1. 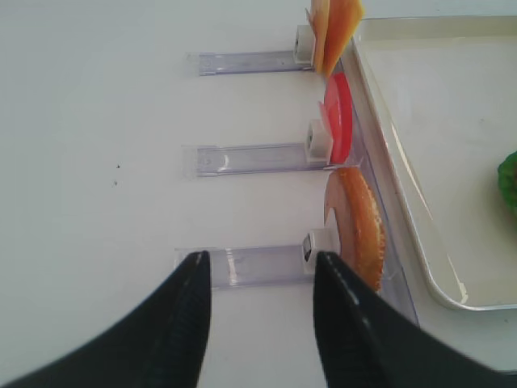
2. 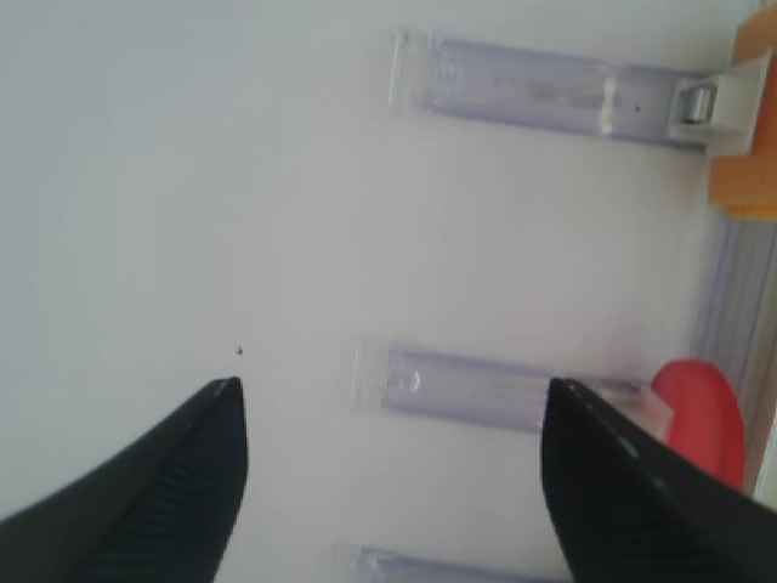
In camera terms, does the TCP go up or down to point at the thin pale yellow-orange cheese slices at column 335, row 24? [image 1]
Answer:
Up
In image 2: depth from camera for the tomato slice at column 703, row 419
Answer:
24.0 centimetres
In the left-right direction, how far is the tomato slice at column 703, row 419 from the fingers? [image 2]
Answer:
12.6 centimetres to the right
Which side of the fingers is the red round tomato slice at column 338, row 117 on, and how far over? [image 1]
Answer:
6.9 centimetres to the right
